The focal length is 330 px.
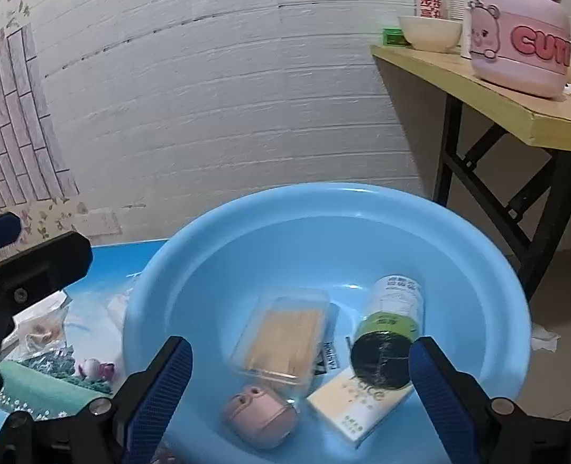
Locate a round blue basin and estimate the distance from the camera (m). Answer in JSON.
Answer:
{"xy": [325, 227], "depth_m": 0.296}

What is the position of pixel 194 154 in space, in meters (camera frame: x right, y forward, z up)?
(-0.243, 0.820, 0.209)

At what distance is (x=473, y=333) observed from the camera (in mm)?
182

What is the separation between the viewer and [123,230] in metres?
0.98

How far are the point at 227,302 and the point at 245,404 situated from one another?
99mm

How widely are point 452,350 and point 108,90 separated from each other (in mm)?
907

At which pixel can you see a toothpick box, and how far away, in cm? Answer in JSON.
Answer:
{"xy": [283, 338], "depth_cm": 25.5}

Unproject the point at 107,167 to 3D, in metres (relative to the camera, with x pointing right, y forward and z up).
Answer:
(-0.530, 0.844, 0.198)

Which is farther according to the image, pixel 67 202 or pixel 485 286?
pixel 67 202

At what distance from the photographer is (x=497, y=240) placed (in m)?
0.92

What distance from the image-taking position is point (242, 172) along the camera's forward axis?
0.85 meters

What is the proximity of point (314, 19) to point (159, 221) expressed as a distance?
0.72m

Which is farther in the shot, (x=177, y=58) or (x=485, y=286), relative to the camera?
(x=177, y=58)

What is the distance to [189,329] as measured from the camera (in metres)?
0.23

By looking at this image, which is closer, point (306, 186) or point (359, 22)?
point (306, 186)

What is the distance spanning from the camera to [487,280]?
0.615 ft

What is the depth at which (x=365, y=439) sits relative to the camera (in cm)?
17.6

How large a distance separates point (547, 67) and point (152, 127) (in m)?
0.84

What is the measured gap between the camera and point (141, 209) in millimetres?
927
